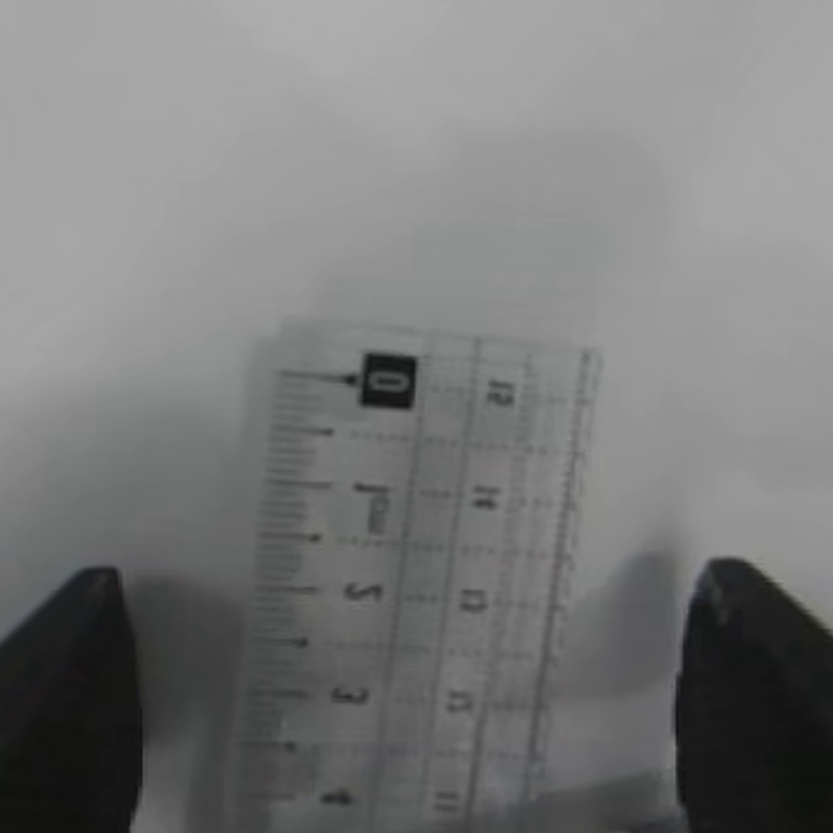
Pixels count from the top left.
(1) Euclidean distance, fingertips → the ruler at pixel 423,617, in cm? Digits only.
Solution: 0.4
